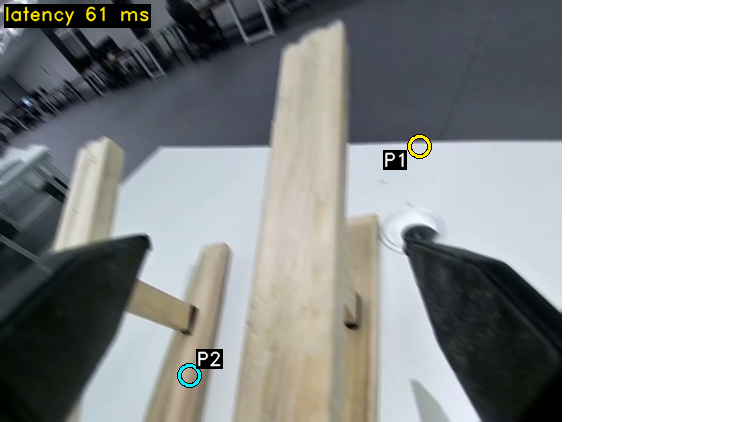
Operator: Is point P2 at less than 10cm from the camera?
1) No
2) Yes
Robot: 1
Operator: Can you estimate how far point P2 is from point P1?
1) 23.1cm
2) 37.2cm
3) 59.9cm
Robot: 2
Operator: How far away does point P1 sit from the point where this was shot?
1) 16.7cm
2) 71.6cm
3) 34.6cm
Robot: 3
